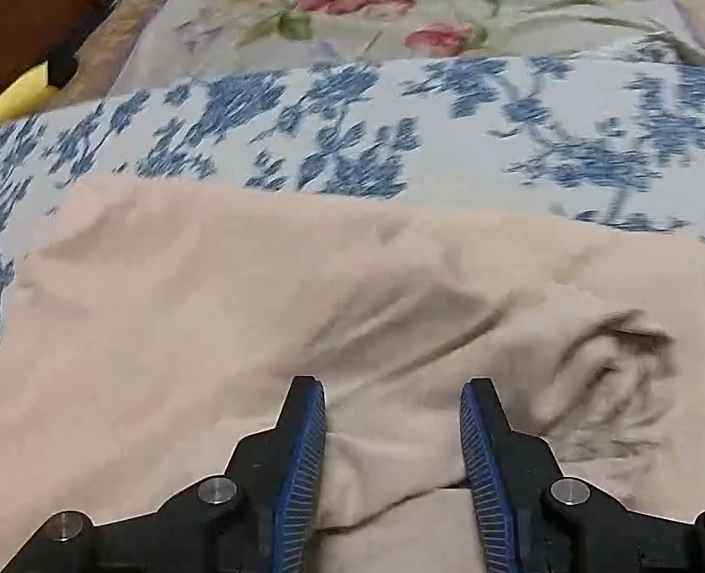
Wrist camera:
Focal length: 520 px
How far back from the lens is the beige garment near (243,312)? approximately 153 mm
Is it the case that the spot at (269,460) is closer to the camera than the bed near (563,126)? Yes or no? yes
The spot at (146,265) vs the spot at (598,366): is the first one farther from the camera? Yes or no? yes
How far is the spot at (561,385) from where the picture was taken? approximately 117 mm
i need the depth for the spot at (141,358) approximately 157 mm
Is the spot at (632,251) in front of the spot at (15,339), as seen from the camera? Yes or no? yes
